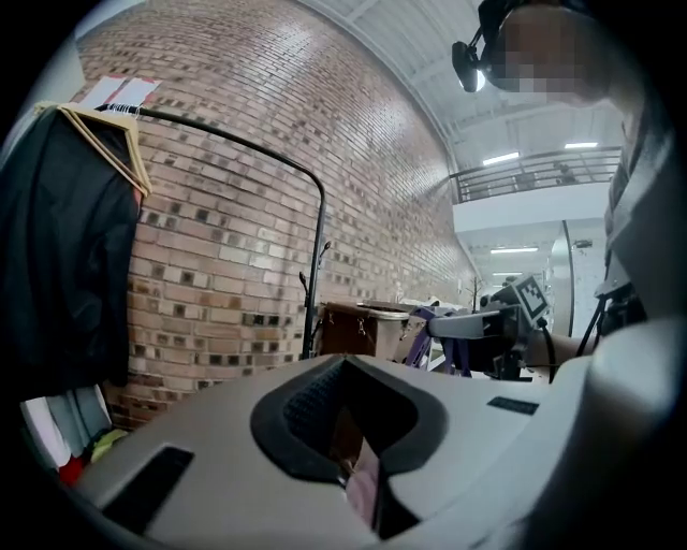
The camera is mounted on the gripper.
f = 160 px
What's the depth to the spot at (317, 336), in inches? About 32 inches.
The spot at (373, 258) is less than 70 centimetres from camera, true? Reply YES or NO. NO.
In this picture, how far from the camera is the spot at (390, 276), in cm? I'd say 127 centimetres.
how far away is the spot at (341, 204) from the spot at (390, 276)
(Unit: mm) My estimate is 668 millimetres.
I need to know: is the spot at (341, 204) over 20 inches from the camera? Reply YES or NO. YES.
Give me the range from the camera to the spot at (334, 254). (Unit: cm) Roughly 91 centimetres.
